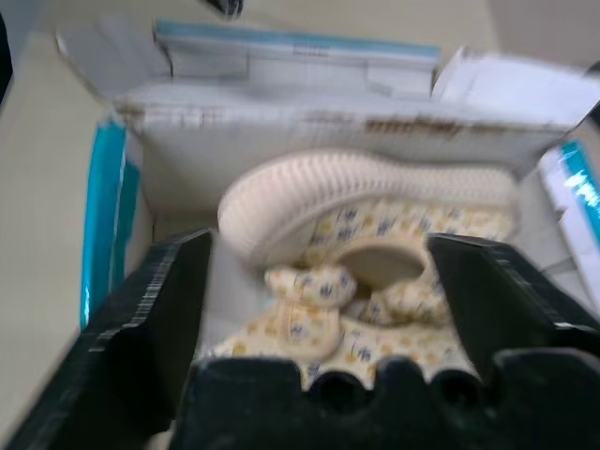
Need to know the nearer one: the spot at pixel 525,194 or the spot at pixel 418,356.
The spot at pixel 418,356 is closer.
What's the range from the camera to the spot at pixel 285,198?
Maybe 15.9 centimetres.
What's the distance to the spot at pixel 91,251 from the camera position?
Approximately 11.3 centimetres.
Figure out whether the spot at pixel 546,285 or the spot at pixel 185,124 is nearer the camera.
The spot at pixel 546,285 is in front.
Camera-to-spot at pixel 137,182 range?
Depth: 13.9 centimetres.
